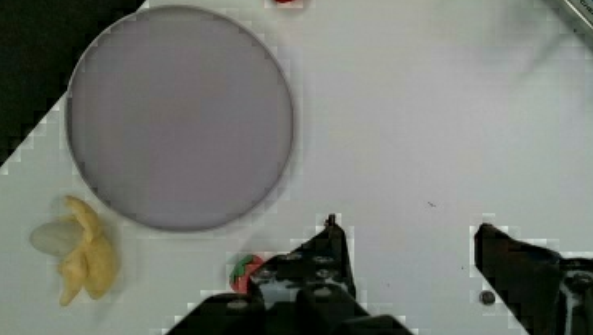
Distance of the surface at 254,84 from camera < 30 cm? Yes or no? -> No.
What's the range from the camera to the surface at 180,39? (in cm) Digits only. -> 50.6
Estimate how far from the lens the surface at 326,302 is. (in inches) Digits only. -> 4.2
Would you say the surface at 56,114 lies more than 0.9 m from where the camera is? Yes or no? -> No.
